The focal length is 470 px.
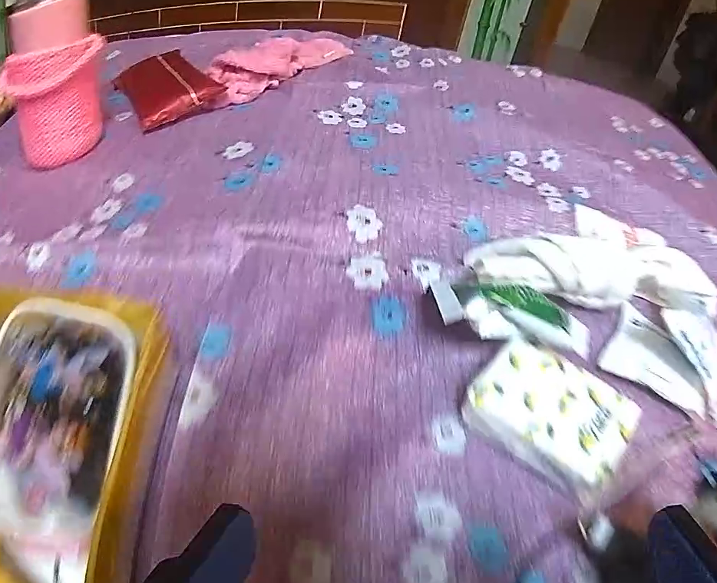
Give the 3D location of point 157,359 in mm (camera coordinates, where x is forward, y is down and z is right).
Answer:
(180, 24, -83)

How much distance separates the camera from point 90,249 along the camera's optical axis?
0.264 metres

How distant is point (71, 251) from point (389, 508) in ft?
0.808

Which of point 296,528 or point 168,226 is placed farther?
point 168,226

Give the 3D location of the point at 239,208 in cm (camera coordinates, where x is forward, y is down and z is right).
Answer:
(29.6, -5.5, -7.8)

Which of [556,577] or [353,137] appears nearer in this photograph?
[556,577]

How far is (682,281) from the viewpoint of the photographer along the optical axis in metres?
0.268

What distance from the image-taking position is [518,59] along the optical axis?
120.6 cm

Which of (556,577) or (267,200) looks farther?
(267,200)

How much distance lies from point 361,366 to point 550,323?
90mm

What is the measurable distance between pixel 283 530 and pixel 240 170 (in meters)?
0.252

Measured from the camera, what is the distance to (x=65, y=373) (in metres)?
0.163

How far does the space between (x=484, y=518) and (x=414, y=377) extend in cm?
7.3

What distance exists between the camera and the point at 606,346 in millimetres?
242

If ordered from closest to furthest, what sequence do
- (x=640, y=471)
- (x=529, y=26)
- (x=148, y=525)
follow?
(x=148, y=525) < (x=640, y=471) < (x=529, y=26)

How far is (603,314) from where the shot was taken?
10.35 inches

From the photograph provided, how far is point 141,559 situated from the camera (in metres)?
0.142

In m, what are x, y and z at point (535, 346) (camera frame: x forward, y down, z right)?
(0.207, 0.024, 0.082)

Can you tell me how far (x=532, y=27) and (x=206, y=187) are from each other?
1.189m

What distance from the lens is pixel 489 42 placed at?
3.945ft

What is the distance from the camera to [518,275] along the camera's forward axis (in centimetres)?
24.5

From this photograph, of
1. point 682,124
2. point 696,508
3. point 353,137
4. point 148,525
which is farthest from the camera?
point 682,124

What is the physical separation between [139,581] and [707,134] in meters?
3.361
